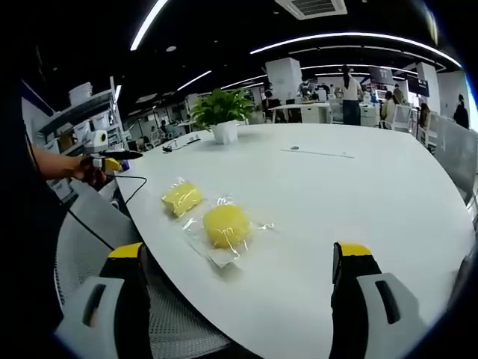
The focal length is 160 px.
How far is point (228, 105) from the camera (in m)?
0.801
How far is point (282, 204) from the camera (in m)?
0.318
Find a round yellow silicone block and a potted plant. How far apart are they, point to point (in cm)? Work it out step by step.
Round yellow silicone block: pixel (226, 224), depth ≈ 24.3 cm
Potted plant: pixel (216, 112), depth ≈ 77.9 cm
Difference across the image ≈ 42.7 cm
Depth difference = 77.9 − 24.3 = 53.6 cm
Distance = √(difference across the image² + depth difference²) = √(42.7² + 53.6²) = 68.5 cm
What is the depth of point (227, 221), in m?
0.248
